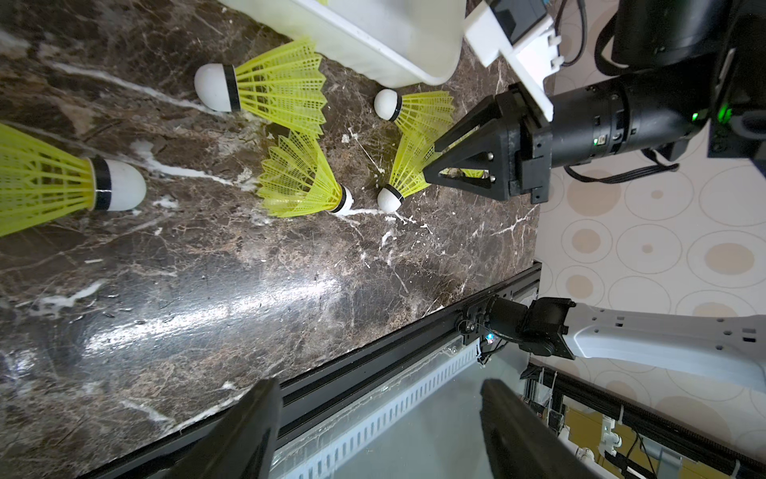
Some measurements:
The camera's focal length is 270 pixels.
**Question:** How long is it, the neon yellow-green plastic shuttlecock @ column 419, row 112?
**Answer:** ~7.9 centimetres

